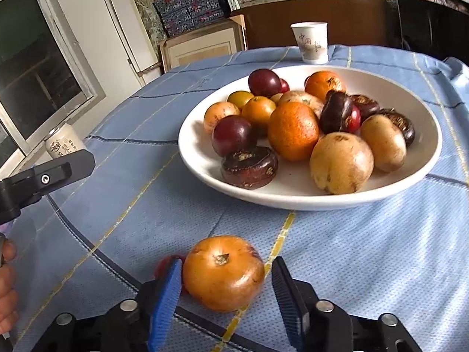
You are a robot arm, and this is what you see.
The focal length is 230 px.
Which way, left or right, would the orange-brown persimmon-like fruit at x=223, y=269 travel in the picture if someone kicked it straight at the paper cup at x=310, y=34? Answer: right
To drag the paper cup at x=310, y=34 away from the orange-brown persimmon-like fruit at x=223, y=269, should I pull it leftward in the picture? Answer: no
